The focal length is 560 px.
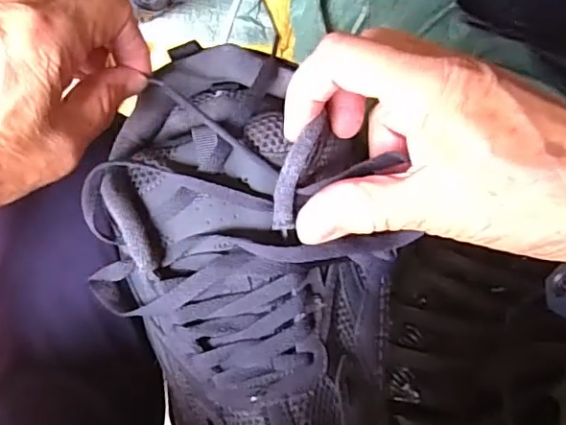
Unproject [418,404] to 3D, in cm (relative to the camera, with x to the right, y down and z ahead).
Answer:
(14.6, 21.5, 70.5)

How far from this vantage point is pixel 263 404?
26.8 cm

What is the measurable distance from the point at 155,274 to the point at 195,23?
1.810 feet

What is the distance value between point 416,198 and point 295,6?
1.984 ft

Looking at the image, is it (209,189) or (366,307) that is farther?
(366,307)

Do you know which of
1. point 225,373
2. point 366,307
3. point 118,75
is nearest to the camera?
point 118,75

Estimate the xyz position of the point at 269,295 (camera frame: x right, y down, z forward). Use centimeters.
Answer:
(-0.8, 3.7, 26.2)

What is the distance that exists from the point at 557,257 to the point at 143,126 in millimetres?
194

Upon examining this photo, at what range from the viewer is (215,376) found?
0.887ft

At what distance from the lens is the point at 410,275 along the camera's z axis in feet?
2.40

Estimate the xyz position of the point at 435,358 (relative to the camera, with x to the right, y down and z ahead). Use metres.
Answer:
(0.165, 0.163, 0.704)

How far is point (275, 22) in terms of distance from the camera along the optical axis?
75.9 cm

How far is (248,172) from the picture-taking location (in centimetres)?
26.0

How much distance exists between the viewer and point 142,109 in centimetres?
29.2

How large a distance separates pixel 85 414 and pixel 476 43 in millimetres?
718

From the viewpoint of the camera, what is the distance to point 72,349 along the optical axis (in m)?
0.30

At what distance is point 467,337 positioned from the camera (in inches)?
27.59

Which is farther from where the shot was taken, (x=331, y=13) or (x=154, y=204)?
(x=331, y=13)

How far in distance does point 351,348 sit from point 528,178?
0.418ft

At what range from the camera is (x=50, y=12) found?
0.19m

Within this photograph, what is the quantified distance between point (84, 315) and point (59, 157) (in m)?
0.13

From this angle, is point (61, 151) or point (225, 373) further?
point (225, 373)

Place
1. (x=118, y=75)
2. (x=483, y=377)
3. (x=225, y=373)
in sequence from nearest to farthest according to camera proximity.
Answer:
(x=118, y=75) < (x=225, y=373) < (x=483, y=377)
